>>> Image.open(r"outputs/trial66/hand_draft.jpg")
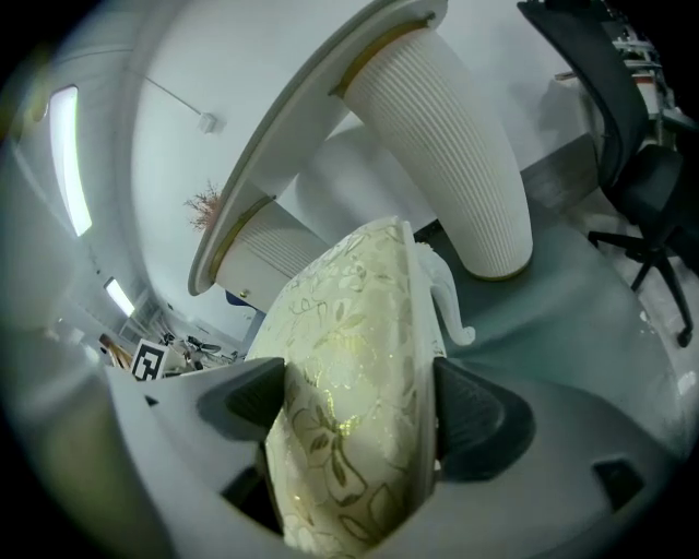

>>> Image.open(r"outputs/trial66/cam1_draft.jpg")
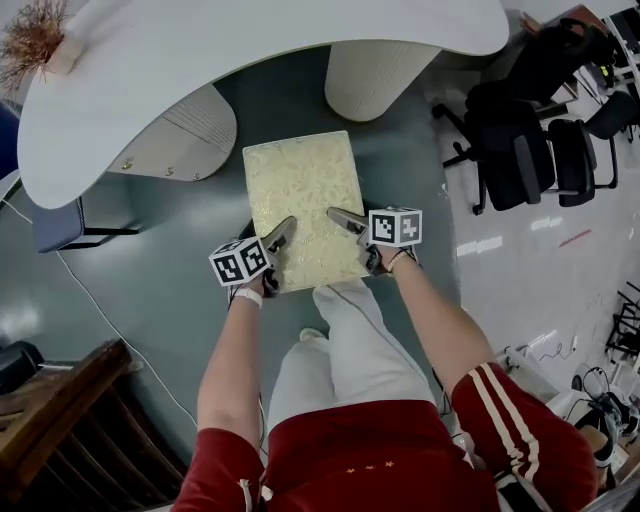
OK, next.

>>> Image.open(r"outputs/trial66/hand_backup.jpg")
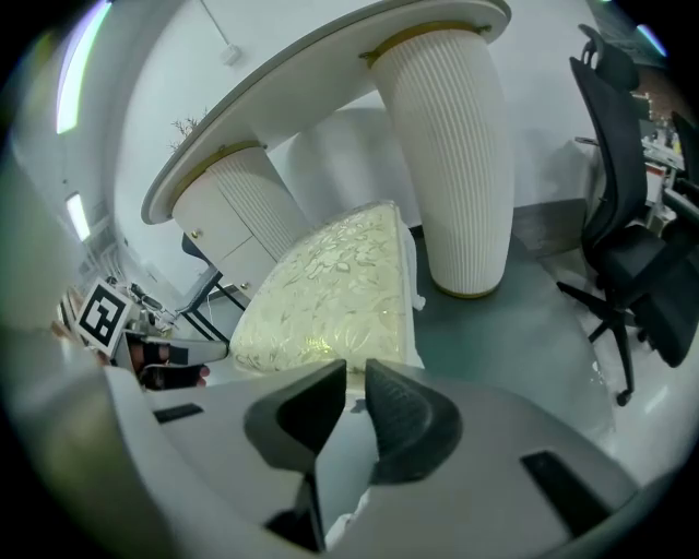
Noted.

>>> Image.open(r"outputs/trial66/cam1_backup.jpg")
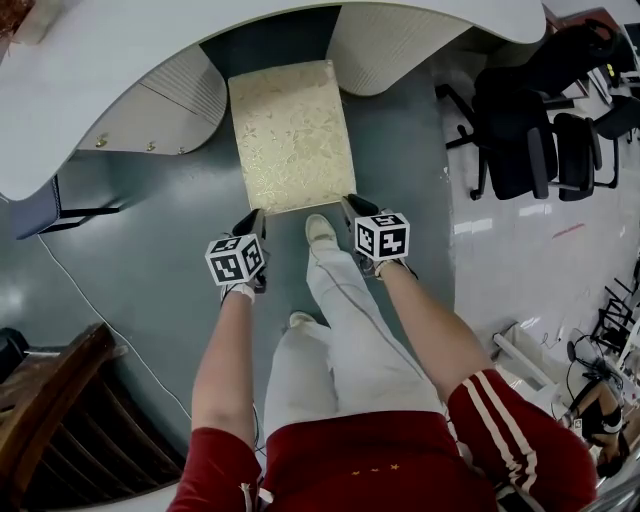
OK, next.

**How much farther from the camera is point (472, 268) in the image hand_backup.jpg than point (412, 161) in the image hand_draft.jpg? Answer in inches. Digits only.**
3.9

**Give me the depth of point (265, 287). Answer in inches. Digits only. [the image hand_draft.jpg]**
19.5

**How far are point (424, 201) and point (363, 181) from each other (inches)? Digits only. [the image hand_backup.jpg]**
16.2

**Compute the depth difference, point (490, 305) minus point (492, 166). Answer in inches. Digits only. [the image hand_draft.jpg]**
8.2

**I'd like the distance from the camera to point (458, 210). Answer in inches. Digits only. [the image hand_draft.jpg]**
14.5

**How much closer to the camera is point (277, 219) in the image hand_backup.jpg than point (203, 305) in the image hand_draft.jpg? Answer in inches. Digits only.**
56.0

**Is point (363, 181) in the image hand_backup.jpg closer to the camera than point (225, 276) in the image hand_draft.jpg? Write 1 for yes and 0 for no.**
0

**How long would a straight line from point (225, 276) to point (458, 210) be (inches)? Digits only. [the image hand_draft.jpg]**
27.8

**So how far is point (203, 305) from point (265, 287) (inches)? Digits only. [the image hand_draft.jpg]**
94.0

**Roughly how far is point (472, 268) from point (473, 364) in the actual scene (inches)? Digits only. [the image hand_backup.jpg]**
10.8

